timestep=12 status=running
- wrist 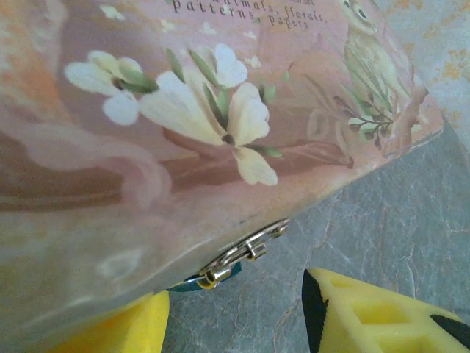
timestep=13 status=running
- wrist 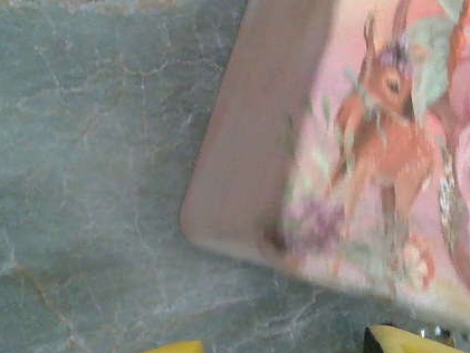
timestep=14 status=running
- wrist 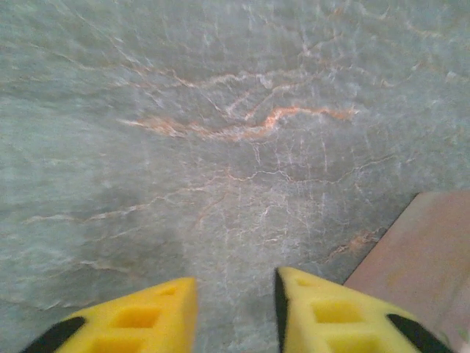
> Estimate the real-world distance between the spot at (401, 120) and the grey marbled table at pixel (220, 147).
174 millimeters
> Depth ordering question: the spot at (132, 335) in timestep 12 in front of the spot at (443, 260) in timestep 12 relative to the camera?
yes
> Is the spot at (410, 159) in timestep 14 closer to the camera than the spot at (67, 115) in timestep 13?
no
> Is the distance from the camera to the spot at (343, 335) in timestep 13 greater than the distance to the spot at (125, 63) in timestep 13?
yes
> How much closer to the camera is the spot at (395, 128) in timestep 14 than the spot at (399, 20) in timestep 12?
237 millimeters
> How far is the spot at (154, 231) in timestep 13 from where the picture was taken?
192 millimeters
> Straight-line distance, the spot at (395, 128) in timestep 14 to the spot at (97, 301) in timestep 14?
258 millimeters
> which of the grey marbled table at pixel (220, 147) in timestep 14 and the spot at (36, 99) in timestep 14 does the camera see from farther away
the grey marbled table at pixel (220, 147) in timestep 14
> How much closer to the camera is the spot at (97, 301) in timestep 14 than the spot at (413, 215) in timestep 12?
109 millimeters
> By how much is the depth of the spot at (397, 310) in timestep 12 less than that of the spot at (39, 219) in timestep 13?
108 millimeters
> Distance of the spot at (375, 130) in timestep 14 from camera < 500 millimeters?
yes
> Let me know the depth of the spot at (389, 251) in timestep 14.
209 millimeters
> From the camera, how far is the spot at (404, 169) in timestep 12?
283 millimeters
